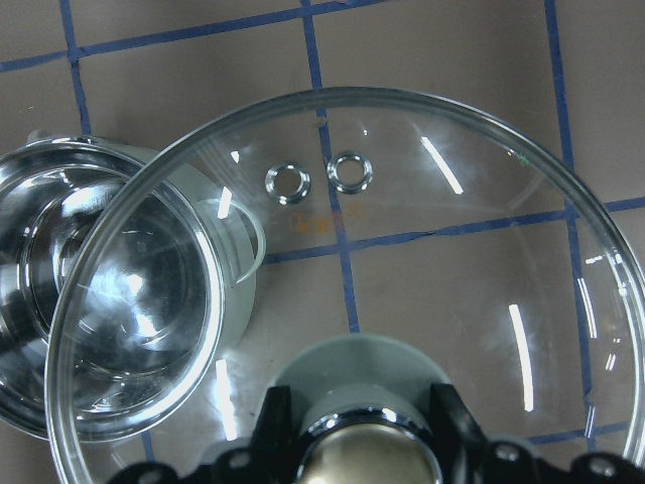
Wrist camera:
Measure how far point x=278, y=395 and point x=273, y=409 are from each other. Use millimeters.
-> 8 mm
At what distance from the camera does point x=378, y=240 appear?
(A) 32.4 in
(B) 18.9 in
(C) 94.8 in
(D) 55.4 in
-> B
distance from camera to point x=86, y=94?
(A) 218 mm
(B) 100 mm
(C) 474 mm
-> C
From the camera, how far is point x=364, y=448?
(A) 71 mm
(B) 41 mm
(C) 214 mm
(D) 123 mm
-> D
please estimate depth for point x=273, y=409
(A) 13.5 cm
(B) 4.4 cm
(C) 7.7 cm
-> A
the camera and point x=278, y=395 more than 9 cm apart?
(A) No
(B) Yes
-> B
